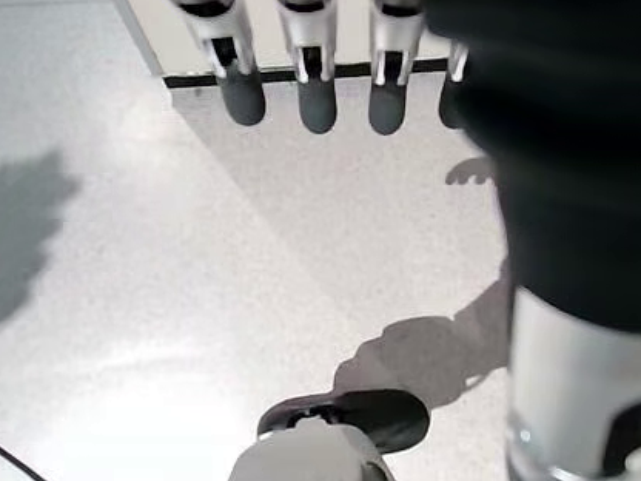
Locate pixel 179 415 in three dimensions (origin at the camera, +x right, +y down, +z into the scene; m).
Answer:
(-0.157, 0.196, 0.525)

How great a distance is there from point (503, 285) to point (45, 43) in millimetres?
709

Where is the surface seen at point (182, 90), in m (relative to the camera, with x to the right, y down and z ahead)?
(-0.188, -0.204, 0.694)

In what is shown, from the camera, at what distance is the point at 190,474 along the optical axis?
1.640ft

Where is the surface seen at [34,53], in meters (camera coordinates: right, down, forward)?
(-0.394, -0.255, 0.720)

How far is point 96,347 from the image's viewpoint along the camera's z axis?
1.828ft

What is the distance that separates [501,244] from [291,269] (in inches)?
10.55

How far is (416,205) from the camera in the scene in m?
0.615

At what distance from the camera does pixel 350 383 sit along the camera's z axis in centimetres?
53.1

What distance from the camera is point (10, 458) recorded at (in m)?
0.513

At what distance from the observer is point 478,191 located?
61.9cm

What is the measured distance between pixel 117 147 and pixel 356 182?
0.318 metres

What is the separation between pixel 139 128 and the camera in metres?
0.671

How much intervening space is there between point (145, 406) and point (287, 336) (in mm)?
173

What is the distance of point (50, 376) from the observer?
546mm

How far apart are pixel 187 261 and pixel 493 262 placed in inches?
15.06

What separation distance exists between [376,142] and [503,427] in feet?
1.297

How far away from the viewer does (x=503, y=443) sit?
19.68 inches
